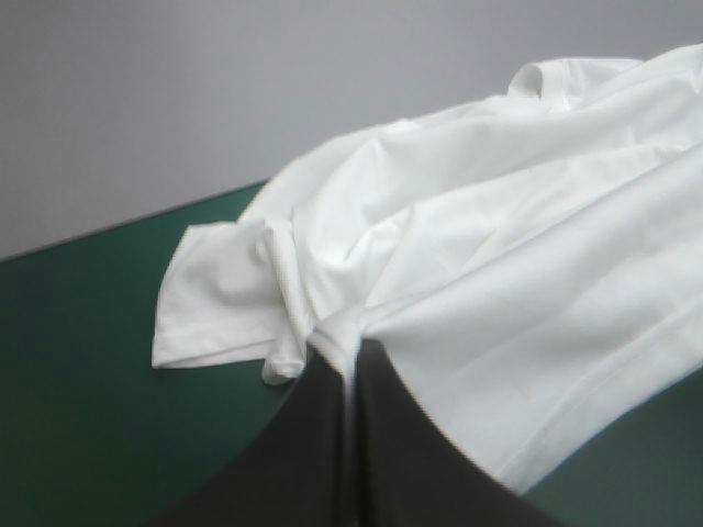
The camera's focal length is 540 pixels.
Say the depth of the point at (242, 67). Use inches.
Maybe 19.8 in.
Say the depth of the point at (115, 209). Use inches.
Maybe 16.8 in.
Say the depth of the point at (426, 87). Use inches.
Maybe 19.2 in.
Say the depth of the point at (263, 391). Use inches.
Maybe 14.1 in.
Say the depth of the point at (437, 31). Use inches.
Maybe 20.5 in.
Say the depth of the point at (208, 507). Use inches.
Maybe 2.4 in.
